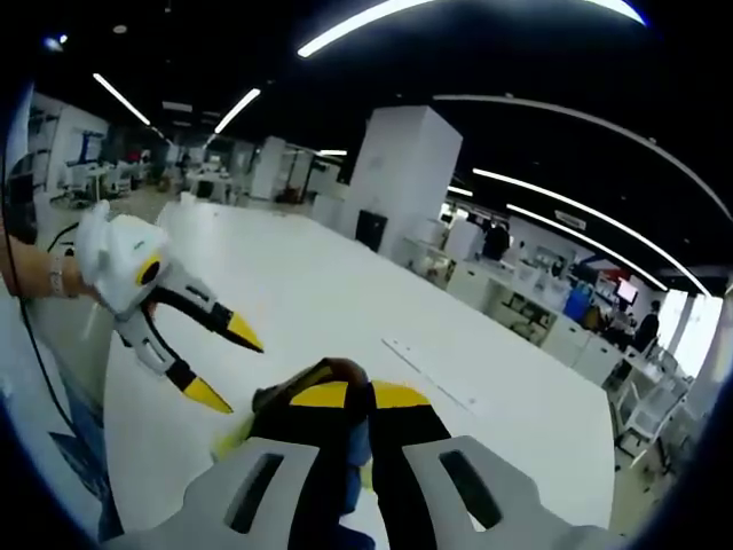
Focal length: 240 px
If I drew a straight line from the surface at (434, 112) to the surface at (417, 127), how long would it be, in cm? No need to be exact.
about 39 cm
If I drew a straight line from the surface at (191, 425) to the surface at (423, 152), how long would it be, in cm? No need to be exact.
about 329 cm
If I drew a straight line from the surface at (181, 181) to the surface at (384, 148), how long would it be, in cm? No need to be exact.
about 505 cm
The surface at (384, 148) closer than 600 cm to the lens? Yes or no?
yes
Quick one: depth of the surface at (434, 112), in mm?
about 2594 mm
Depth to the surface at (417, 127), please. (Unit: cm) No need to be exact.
about 261 cm
